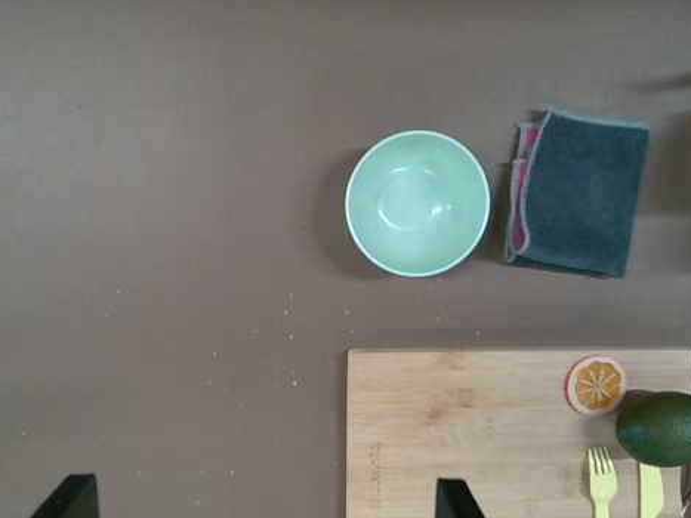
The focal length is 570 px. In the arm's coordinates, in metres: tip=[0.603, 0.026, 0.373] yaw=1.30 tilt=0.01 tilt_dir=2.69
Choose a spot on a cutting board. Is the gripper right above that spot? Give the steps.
Cutting board: at (486, 418)
Where the gripper would land: (293, 304)
Offset right in the picture ≈ 0.179 m
Offset up in the picture ≈ -0.109 m
Picture right, in the arm's axes = (cos(yaw), sin(yaw)) = (cos(1.30), sin(1.30)) = (0.267, 0.964)
Picture up, in the arm's axes = (-sin(yaw), cos(yaw)) = (-0.964, 0.267)
Move = offset right × picture right + offset up × picture up = 0.179 × (0.267, 0.964) + (-0.109) × (-0.964, 0.267) = (0.153, 0.143) m
Target = tip + move = (0.603, 0.026) + (0.153, 0.143) = (0.756, 0.169) m
Length of the move = √(0.153² + 0.143²) = 0.209 m
Lined up (within 0.02 m)? 0.209 ≥ 0.02, so no
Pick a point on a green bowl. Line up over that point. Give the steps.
Green bowl: at (416, 193)
Where the gripper would land: (293, 304)
Offset right in the picture ≈ 0.111 m
Offset up in the picture ≈ 0.101 m
Picture right, in the arm's axes = (cos(yaw), sin(yaw)) = (cos(1.30), sin(1.30)) = (0.267, 0.964)
Picture up, in the arm's axes = (-sin(yaw), cos(yaw)) = (-0.964, 0.267)
Move = offset right × picture right + offset up × picture up = 0.111 × (0.267, 0.964) + 0.101 × (-0.964, 0.267) = (-0.068, 0.134) m
Target = tip + move = (0.603, 0.026) + (-0.068, 0.134) = (0.535, 0.160) m
Length of the move = √((-0.068)² + 0.134²) = 0.150 m
Lined up to begin with (within 0.02 m)? 0.150 ≥ 0.02, so no
